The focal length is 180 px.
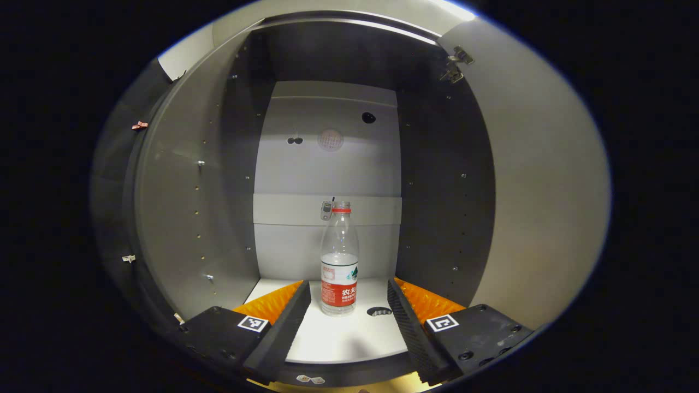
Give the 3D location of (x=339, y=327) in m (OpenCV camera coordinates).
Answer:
(-0.012, 0.244, 0.215)

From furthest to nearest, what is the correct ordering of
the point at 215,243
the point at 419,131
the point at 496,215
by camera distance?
the point at 419,131 > the point at 215,243 > the point at 496,215

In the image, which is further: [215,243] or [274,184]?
[274,184]

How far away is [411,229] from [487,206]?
0.219 metres

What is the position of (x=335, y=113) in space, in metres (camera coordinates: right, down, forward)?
(-0.033, -0.256, 0.415)

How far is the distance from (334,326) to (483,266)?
253 millimetres

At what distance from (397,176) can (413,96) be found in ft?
0.817

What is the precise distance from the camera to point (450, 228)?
0.819 feet

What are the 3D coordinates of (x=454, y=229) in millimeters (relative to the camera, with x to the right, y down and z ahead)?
(172, 57, 241)

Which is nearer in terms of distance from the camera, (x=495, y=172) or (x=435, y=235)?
(x=495, y=172)

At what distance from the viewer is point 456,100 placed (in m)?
0.213

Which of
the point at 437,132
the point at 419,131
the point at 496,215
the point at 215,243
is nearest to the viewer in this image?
the point at 496,215

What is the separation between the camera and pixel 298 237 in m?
0.387

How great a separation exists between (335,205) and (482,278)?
259 mm

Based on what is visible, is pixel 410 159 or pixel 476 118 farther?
pixel 410 159

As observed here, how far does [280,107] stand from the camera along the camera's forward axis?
38.7cm

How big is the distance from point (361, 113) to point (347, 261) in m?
0.417

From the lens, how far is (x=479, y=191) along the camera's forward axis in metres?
0.193

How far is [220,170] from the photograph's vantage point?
212 millimetres

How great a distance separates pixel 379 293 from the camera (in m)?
0.341

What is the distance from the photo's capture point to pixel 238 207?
11.30 inches

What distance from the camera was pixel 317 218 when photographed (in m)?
0.394

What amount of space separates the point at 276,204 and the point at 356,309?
31.0cm
